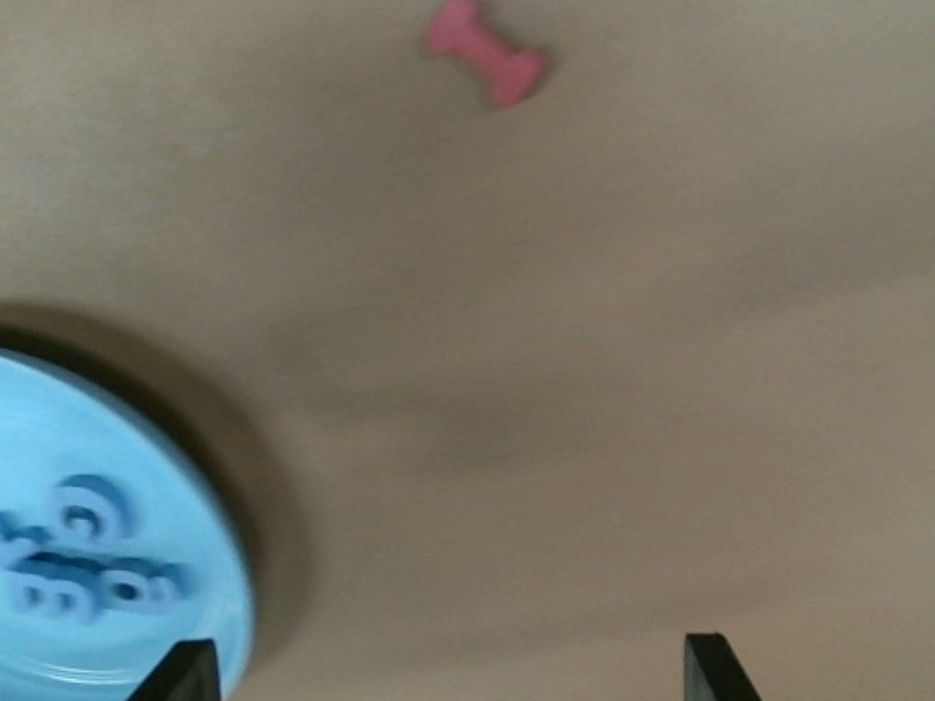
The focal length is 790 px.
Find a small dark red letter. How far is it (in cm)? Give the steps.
Position in the image: (487, 51)
Edge pixels: (438, 13), (531, 89)
Apparent size = √((531 - 438)² + (89 - 13)²) = 120 px
True size ≈ 3.3 cm
Distance from the camera = focal length · true size / apparent size = 790 · 3.3 / 120 = 21.7 cm
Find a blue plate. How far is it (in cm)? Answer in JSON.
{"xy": [180, 479], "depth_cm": 27.5}
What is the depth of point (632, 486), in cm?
28.5
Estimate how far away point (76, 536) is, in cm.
30.7
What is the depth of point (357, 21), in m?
0.225
